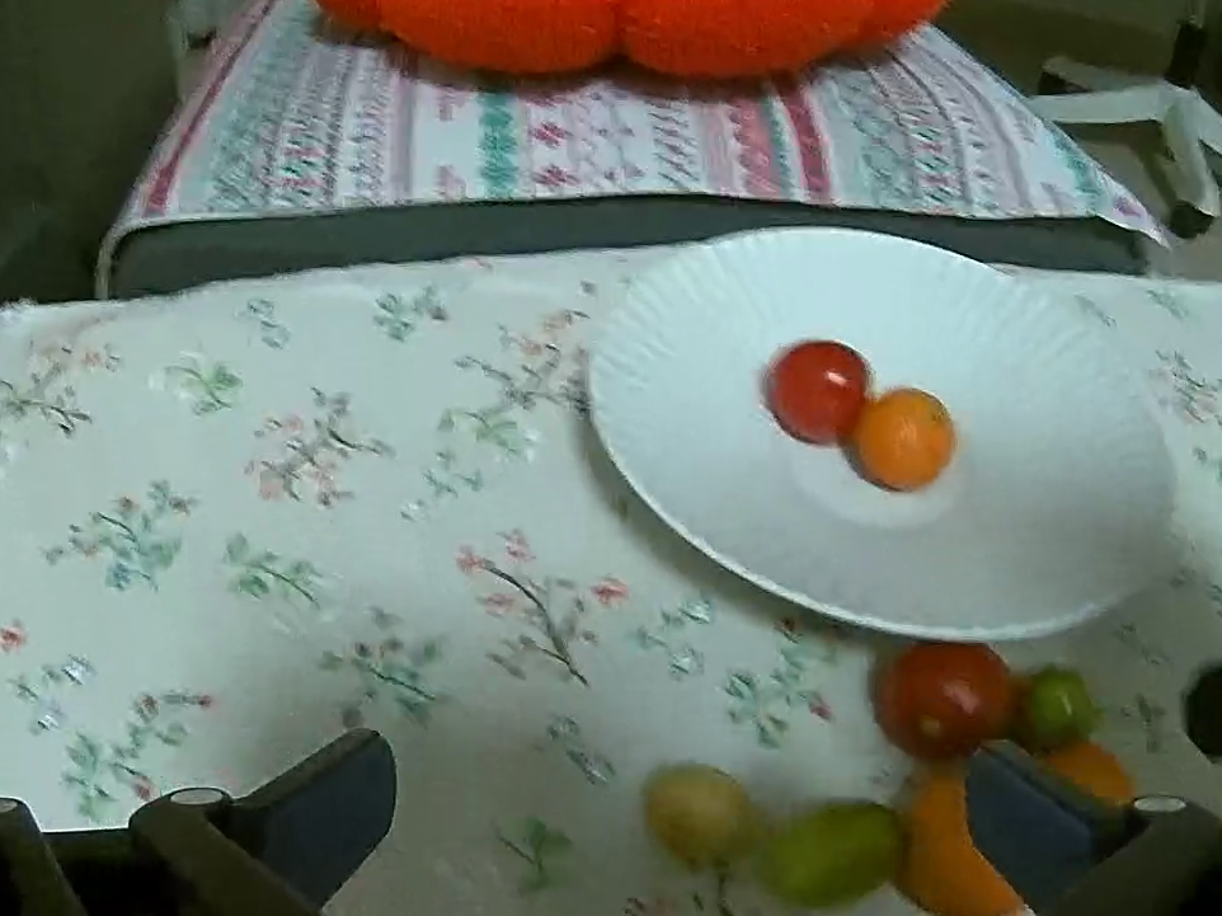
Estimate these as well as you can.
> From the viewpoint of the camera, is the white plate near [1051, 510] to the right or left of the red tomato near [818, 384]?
right
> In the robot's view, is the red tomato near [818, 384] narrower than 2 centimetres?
nope
